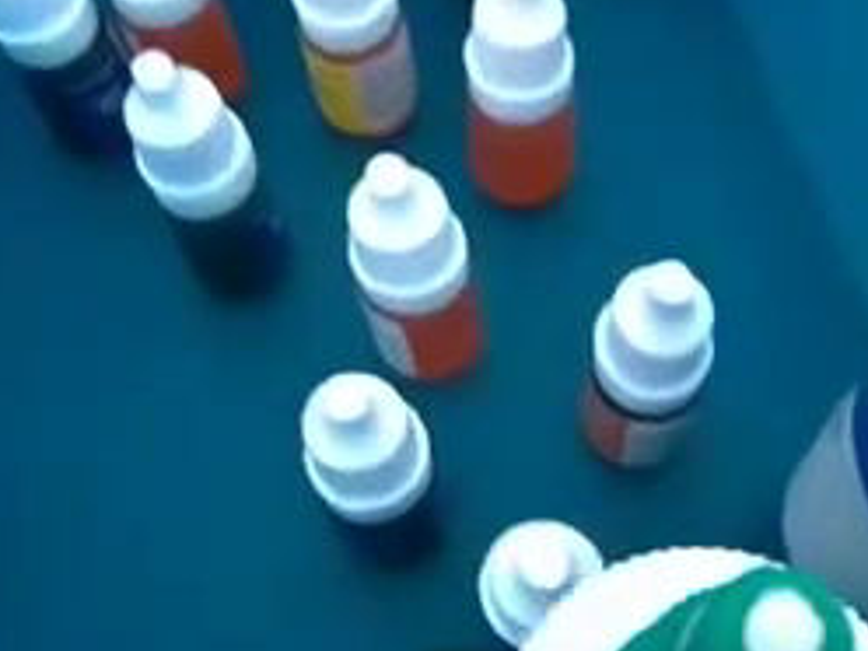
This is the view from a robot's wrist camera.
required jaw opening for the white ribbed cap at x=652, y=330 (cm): 1.7
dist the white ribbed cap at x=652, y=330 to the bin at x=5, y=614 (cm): 12.1
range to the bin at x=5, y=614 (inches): 7.6
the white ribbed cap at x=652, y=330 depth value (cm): 15.9
